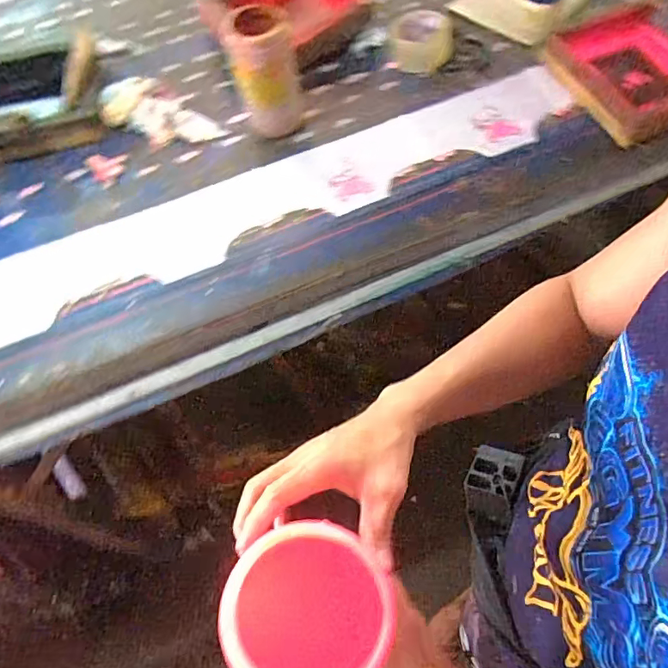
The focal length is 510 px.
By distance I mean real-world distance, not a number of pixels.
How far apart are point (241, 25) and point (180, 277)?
388 millimetres

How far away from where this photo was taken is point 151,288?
0.768m

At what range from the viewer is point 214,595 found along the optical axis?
137.0cm

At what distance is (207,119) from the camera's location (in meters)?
0.915

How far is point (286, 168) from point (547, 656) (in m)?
0.749

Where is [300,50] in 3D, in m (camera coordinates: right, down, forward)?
(-0.057, -0.504, 0.964)

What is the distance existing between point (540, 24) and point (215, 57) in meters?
0.600

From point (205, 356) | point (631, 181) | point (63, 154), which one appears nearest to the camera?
point (205, 356)

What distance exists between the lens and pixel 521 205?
0.795 meters

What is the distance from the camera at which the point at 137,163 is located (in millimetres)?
908

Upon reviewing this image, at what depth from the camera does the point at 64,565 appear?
1.336 metres

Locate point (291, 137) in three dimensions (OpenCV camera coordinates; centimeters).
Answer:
(-7.0, -32.8, 89.9)

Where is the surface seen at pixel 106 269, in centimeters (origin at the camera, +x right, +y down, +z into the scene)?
(-34.3, -9.5, 80.3)

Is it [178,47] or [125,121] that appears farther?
[178,47]

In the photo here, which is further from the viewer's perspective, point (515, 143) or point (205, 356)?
point (515, 143)

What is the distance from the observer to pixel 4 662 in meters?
1.259

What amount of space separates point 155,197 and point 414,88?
1.605 ft

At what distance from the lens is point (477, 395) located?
44.0cm

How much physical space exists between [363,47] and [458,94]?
0.206 meters

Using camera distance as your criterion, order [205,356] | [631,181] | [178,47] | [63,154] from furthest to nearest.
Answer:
[178,47]
[63,154]
[631,181]
[205,356]

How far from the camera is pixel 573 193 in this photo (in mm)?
800

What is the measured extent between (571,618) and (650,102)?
0.855m

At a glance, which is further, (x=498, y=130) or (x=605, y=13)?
(x=605, y=13)
